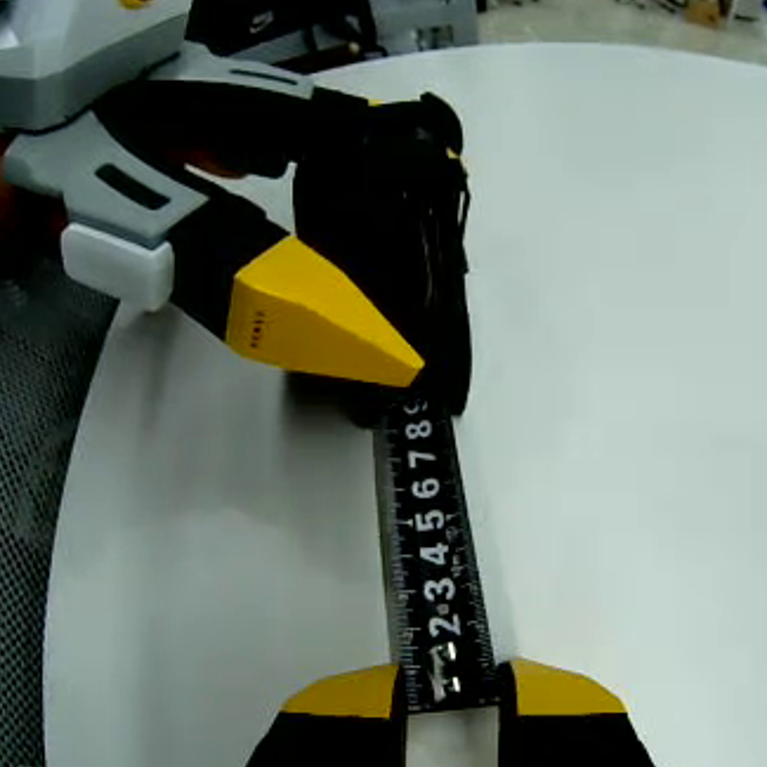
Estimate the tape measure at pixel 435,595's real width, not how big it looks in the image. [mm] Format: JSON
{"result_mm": 22}
